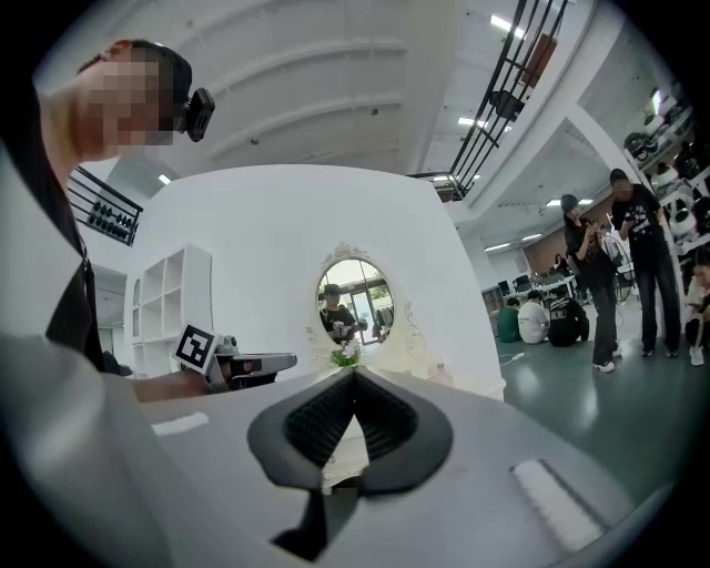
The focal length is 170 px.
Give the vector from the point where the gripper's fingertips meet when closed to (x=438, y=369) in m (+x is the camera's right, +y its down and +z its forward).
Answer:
(0.371, 0.324, 0.534)

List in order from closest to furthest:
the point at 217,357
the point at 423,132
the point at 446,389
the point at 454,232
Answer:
the point at 446,389 < the point at 217,357 < the point at 454,232 < the point at 423,132

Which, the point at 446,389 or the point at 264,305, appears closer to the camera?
the point at 446,389

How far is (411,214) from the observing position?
1.098 metres

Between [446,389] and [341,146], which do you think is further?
[341,146]

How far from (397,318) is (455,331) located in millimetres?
379

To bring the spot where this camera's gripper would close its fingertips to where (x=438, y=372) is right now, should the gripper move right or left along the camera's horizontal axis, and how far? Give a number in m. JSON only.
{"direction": "right", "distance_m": 0.371}

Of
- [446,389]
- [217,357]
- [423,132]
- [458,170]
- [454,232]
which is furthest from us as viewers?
[423,132]

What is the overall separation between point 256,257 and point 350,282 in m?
0.677

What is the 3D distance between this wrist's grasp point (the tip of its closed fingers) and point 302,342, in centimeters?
91.3

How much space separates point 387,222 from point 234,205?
1.299 m

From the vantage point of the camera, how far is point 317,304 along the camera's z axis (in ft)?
3.201

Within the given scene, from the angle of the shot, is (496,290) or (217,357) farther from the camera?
(496,290)

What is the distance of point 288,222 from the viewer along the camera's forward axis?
3.664ft

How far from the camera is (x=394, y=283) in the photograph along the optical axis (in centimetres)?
96.0

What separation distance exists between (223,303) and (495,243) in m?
6.264

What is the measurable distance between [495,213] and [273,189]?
12.771 ft

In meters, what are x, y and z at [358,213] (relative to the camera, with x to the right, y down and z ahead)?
(0.025, -0.483, 1.107)

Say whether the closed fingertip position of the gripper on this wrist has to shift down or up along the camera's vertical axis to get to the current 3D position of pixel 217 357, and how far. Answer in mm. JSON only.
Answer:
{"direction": "down", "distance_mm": 58}

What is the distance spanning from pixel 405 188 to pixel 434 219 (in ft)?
1.099

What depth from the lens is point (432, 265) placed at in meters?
1.007

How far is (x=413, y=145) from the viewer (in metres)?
3.708

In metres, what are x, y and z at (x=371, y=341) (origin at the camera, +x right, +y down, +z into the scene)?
(0.091, 0.334, 0.938)

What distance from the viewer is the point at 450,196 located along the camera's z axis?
10.423ft

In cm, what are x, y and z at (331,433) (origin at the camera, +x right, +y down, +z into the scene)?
(-1.4, 9.0, 8.0)

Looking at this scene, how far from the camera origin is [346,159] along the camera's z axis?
4043 mm

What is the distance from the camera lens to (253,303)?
0.993 meters
